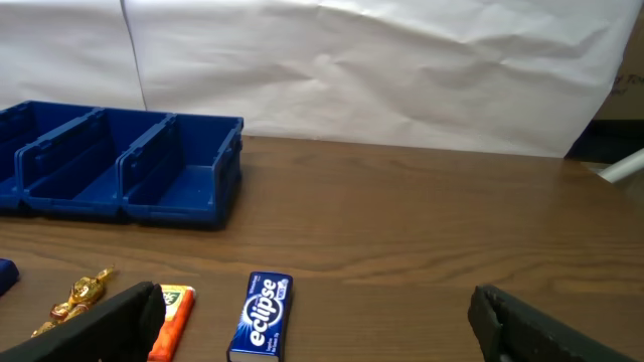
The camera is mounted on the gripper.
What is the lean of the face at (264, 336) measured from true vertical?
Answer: Approx. 84 deg
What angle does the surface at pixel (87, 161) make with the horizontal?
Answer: Approx. 88 deg
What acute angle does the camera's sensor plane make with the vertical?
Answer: Approx. 30 deg
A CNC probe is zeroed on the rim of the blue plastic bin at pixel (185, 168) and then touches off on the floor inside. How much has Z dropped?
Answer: Approx. 0.08m
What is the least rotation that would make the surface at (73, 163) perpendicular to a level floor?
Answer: Approx. 3 deg
